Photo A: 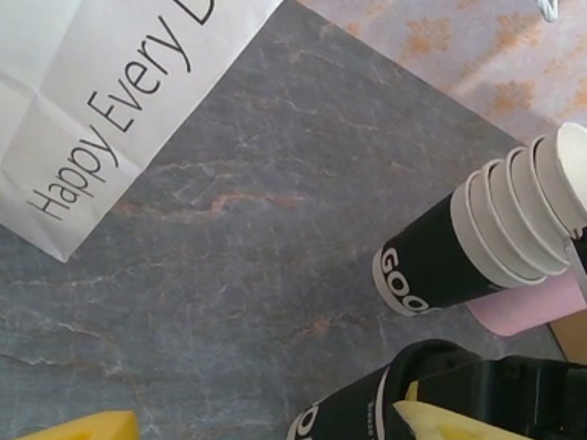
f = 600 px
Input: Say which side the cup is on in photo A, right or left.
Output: right
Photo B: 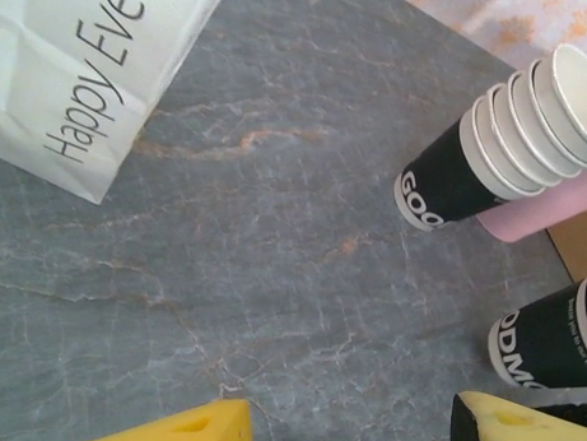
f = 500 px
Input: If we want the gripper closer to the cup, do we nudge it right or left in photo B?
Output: right
